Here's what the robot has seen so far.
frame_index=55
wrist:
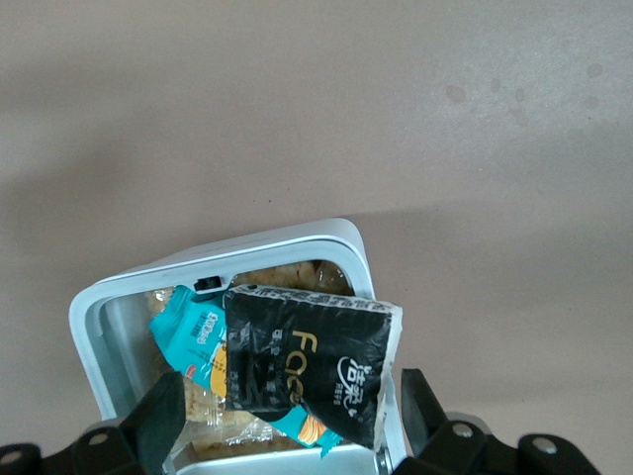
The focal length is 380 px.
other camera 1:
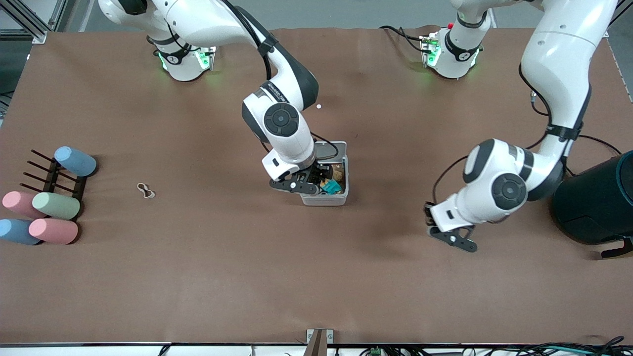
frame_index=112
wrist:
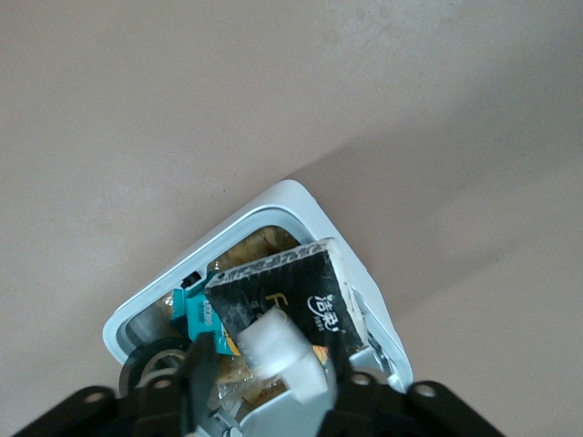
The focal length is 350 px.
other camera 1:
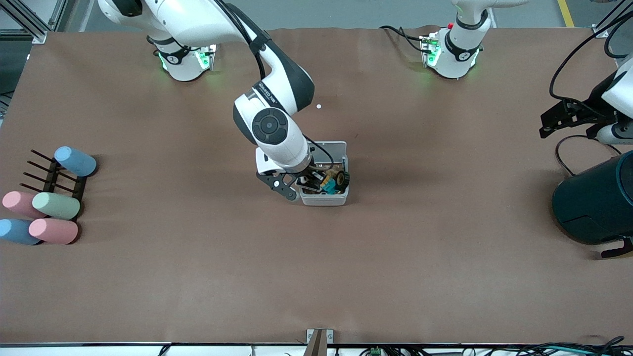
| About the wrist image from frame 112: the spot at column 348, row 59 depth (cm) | 27.1 |
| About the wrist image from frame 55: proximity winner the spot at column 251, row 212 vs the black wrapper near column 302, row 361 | black wrapper near column 302, row 361 |
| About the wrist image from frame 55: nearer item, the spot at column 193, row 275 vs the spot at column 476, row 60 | spot at column 193, row 275 |
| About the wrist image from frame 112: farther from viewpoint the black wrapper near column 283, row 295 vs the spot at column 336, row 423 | black wrapper near column 283, row 295 |
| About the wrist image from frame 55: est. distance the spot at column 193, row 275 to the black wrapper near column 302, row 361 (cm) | 6.0 |
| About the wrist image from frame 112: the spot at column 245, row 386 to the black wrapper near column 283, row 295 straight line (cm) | 12.2 |
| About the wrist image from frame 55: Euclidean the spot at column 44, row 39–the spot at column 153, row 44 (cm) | 8.4 |
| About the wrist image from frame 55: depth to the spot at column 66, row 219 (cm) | 30.7 |
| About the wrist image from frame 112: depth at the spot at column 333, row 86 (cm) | 27.7 |
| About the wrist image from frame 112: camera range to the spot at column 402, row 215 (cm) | 30.3 |
